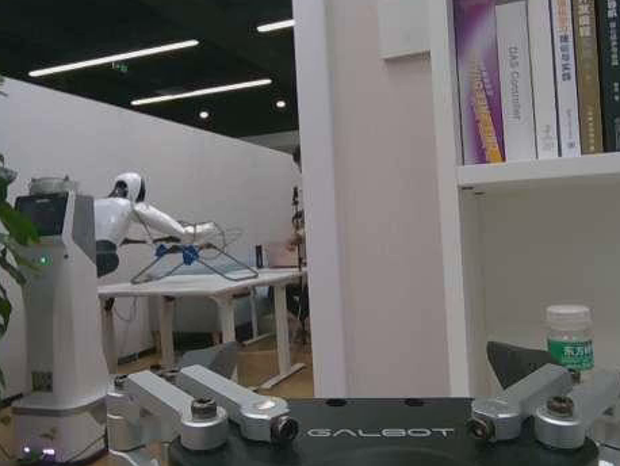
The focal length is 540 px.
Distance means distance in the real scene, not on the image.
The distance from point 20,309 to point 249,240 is eight feet.
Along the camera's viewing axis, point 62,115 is thirteen feet out.
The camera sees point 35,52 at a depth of twenty-four feet.
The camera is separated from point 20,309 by eleven feet.
